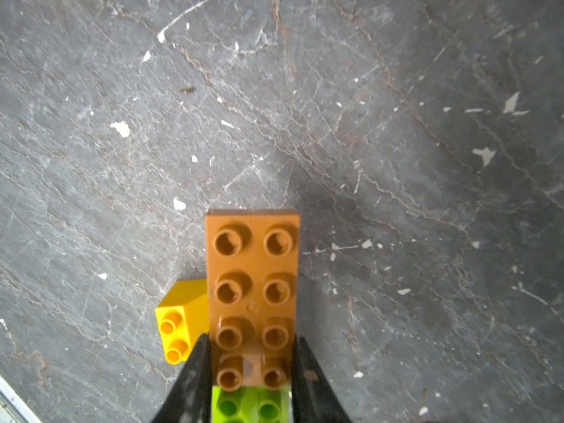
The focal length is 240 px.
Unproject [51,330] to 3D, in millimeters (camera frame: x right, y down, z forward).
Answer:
(-167, 80, 153)

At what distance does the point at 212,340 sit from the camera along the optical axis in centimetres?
8.5

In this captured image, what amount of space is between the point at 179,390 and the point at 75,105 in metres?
0.15

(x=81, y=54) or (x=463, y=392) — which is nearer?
(x=81, y=54)

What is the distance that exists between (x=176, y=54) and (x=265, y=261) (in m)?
0.11

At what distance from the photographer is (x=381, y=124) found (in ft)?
0.43

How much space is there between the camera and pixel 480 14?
123mm

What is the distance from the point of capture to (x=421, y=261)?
148 mm

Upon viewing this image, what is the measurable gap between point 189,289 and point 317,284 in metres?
0.08

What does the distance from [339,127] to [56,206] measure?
0.18 m

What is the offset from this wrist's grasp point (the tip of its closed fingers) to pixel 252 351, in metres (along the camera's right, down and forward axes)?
(-0.001, -0.002, -0.006)

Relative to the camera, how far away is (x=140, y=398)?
16.6cm

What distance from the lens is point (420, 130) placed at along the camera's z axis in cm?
13.3

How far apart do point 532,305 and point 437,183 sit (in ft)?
0.29

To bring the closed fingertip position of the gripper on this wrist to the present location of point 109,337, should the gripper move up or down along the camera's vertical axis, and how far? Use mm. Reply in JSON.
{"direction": "down", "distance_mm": 33}

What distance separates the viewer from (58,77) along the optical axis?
12.0 cm

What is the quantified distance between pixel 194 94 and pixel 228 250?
9.0 centimetres

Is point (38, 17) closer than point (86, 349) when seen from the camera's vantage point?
Yes

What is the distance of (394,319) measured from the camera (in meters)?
0.16

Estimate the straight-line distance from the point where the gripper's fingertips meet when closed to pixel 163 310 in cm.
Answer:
6.1

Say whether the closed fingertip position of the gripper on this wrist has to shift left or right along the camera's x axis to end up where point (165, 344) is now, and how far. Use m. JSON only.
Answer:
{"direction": "left", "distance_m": 0.055}

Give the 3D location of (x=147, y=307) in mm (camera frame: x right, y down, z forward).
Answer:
(-91, 60, 151)

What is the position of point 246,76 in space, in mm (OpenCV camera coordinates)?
(-19, -67, 124)

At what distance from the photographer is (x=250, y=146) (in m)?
0.13
